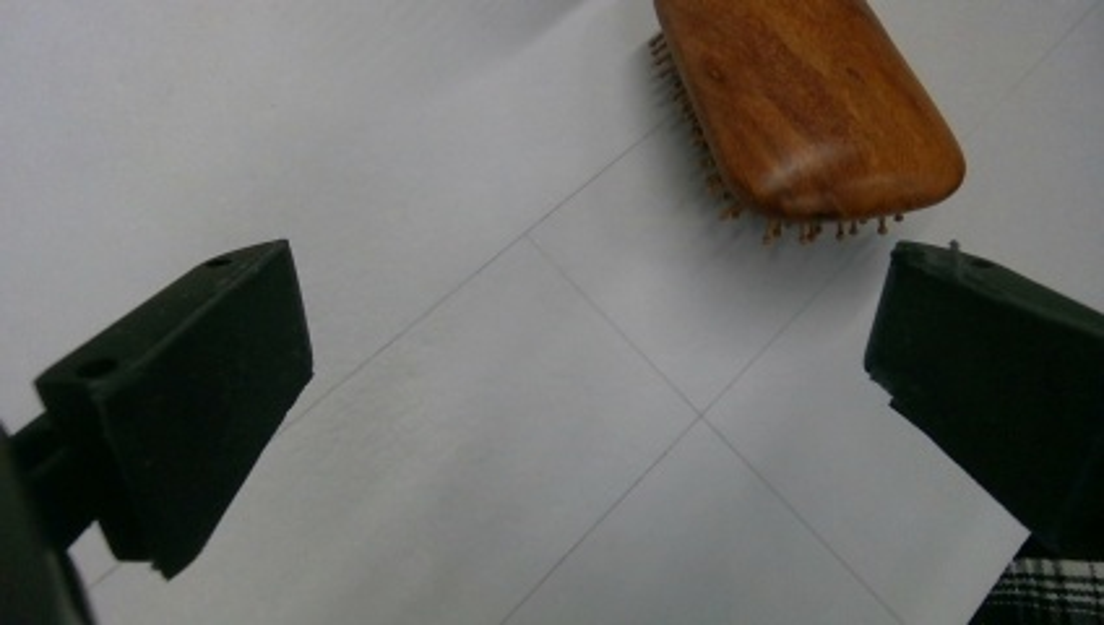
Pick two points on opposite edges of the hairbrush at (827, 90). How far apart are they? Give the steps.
Actual size ≈ 8.0 cm
Endpoints: (700, 148), (902, 58)
Apparent size = √((902 − 700)² + (148 − 58)²) = 221 px
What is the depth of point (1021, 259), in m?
0.229
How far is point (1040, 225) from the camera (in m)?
0.234
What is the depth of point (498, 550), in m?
0.183
